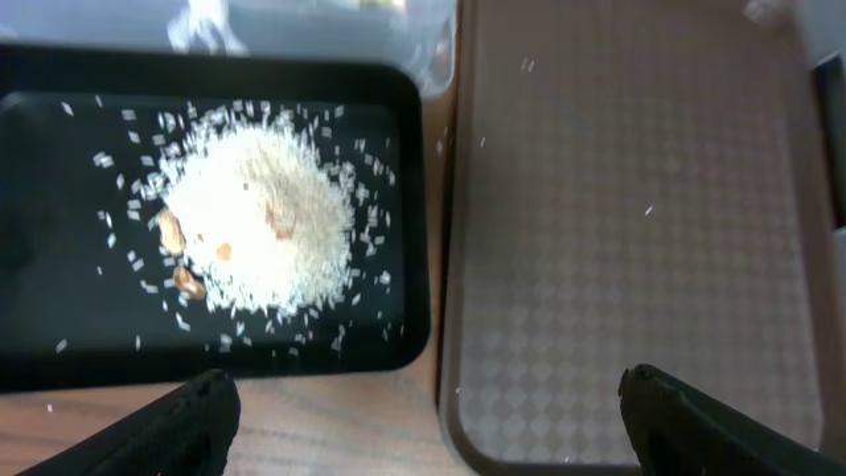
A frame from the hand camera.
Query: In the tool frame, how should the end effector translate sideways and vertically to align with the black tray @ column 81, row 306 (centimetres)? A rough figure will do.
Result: Move 20 centimetres left and 7 centimetres down.
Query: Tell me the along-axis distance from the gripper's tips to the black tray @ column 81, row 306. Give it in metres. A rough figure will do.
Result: Approximately 0.13 metres.
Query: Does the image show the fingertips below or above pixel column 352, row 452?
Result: The fingertips appear above pixel column 352, row 452 in the image.
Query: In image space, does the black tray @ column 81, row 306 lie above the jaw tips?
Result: Yes.
